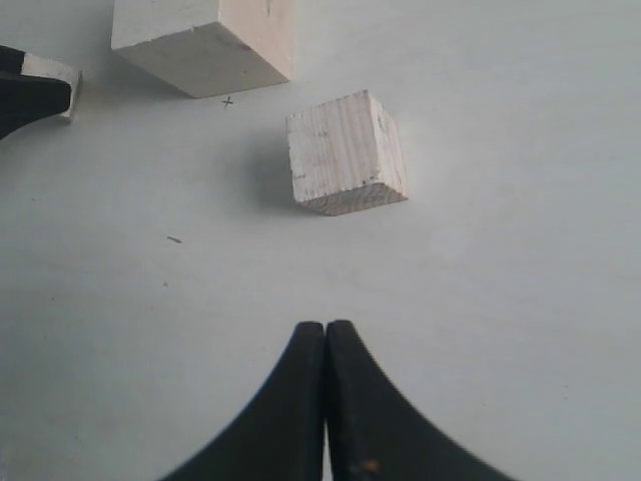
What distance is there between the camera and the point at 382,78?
1.007 feet

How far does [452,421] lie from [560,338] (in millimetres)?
70

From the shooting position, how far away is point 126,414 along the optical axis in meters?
0.359

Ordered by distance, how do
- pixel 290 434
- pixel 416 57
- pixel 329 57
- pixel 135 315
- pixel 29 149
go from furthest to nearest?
pixel 29 149 > pixel 135 315 > pixel 329 57 > pixel 416 57 > pixel 290 434

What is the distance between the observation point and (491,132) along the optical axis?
0.274 metres

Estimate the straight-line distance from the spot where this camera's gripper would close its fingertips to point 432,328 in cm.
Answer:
16.7

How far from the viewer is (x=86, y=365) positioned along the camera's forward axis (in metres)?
0.383

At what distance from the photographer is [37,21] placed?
469 millimetres

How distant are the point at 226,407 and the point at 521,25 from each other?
0.290 metres

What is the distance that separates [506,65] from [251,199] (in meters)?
0.177

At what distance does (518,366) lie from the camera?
252 millimetres

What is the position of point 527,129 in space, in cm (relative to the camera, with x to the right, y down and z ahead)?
(11.2, -4.9, 26.6)

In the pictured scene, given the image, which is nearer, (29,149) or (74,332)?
(74,332)

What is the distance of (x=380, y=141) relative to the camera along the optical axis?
25.6 centimetres

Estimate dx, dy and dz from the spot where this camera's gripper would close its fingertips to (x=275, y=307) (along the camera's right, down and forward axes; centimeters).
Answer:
(-2.9, 2.1, 19.7)

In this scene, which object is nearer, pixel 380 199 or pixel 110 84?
pixel 380 199

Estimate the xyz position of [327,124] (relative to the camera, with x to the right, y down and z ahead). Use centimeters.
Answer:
(0.4, -5.2, 26.3)

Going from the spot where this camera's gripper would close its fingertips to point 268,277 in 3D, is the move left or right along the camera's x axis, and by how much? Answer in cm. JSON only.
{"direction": "left", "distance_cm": 3.4}

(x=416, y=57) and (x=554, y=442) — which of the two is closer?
(x=554, y=442)

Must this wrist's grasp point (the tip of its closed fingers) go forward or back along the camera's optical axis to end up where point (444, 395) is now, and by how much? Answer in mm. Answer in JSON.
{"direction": "forward", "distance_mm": 146}

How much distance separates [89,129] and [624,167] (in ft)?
1.270

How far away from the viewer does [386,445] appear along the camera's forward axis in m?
0.069

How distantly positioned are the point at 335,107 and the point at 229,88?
116 millimetres

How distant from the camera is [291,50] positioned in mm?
337

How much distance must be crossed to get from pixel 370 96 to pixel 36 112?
0.815ft

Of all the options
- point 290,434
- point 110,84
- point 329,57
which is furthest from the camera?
point 110,84

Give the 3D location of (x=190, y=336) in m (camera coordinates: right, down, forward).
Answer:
(-0.089, 0.079, 0.344)
